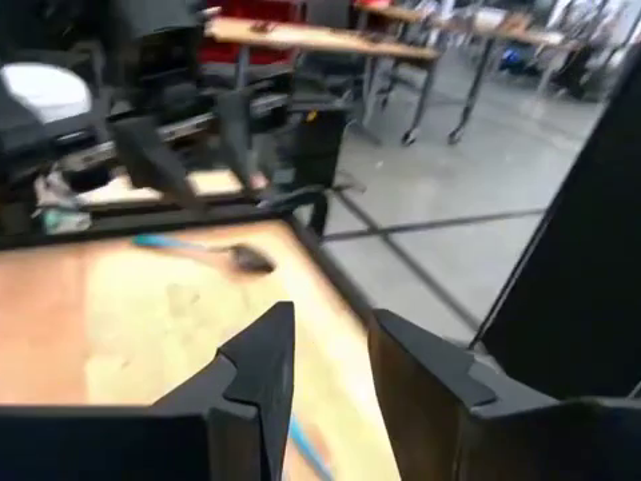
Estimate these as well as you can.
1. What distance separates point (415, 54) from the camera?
3.18 meters.
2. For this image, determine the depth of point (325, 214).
0.72 meters.
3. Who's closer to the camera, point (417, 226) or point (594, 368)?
Point (594, 368).
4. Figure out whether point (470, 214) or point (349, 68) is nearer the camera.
Point (470, 214).
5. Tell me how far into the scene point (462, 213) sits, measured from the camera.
2.77 meters.
